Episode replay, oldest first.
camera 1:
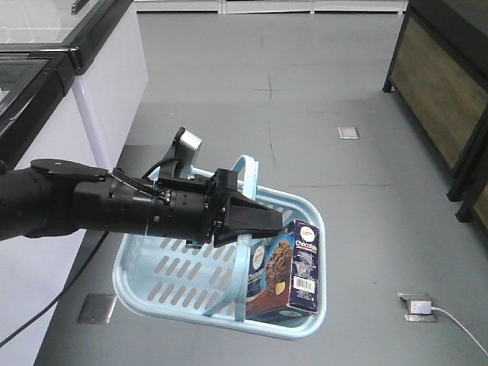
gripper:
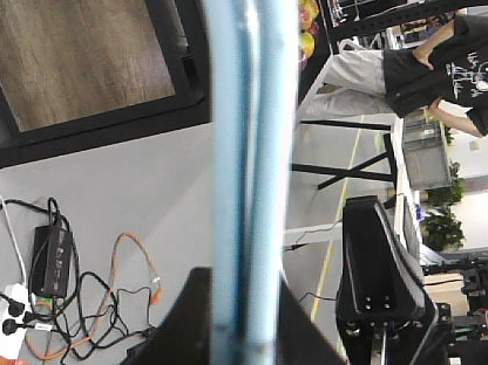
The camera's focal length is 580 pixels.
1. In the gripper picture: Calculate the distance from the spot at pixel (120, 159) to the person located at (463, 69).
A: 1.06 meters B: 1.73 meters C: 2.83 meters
B
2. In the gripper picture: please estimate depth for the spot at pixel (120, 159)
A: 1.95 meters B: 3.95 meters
A
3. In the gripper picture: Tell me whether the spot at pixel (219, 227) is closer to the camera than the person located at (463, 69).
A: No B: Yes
B
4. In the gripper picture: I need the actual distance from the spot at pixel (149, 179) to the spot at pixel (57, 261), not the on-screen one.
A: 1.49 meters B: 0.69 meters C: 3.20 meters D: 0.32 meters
B
